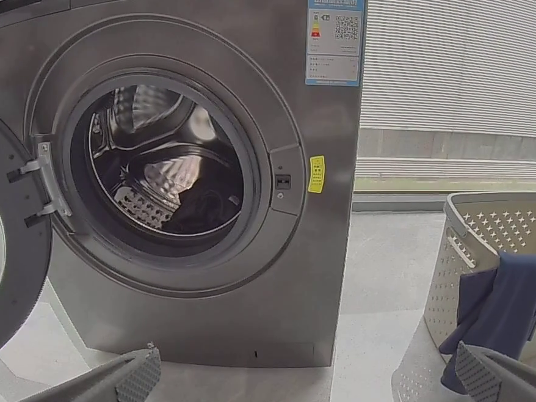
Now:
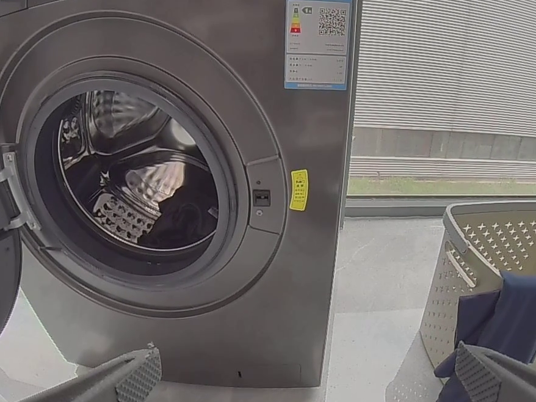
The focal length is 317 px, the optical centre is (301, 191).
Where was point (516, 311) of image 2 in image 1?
[513, 287]
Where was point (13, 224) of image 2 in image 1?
[46, 210]
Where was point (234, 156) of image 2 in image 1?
[259, 144]
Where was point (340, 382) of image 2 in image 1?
[349, 363]
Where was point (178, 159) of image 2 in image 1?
[195, 153]
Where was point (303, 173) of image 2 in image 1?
[320, 159]
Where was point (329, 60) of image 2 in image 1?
[344, 61]
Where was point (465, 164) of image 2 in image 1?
[465, 160]
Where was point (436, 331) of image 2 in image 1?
[440, 314]
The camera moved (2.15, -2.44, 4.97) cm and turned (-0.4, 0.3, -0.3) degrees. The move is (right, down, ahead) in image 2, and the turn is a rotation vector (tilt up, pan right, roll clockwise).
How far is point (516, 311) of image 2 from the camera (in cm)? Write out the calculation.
In image 1: (513, 287)
Lens distortion: too large to triangulate
Depth ~ 40.4 cm
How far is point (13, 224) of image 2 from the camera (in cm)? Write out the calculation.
In image 1: (46, 210)
Lens distortion: too large to triangulate
Depth ~ 37.5 cm
